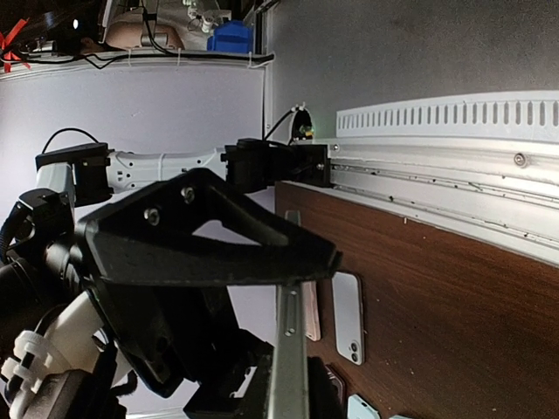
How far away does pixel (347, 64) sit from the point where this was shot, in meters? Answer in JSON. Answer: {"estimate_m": 0.373}
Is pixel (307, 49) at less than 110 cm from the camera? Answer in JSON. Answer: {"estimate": true}
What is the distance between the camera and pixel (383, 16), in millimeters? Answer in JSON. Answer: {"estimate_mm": 290}
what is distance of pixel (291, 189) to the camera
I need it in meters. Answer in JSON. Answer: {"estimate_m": 0.602}
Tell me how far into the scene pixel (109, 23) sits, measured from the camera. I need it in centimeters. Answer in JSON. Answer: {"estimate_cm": 42.1}
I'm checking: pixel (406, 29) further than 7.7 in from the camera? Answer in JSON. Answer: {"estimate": true}
